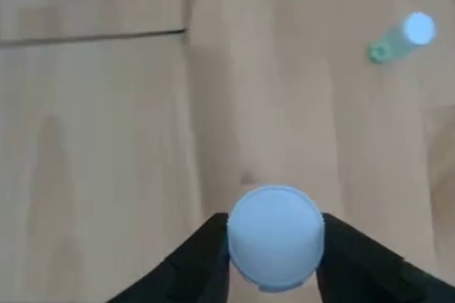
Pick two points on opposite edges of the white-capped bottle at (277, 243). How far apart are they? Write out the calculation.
Actual span ≈ 2.7 cm
Endpoints: (272, 184), (281, 290)
Span in pixels = √((281 - 272)² + (290 - 184)²) = 106 px
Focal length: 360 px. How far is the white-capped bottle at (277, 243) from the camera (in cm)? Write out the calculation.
Depth = focal length · actual span / span in pixels = 360 · 2.7 / 106 = 9.2 cm
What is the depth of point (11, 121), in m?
0.262
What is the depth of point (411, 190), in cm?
36.0
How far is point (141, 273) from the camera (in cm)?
27.7
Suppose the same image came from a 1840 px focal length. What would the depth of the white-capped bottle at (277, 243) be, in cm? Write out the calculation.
Depth = focal length · actual span / span in pixels = 1840 · 2.7 / 106 = 46.9 cm
